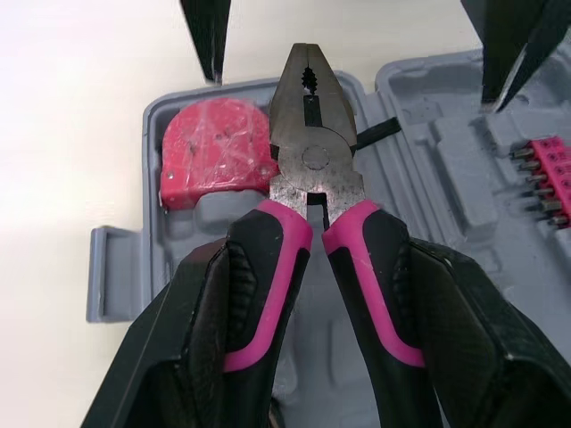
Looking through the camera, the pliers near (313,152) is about eleven centimetres away.
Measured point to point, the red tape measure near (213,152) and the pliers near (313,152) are eight centimetres apart.
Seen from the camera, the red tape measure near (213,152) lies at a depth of seventeen centimetres.
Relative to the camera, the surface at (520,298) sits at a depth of sixteen centimetres.
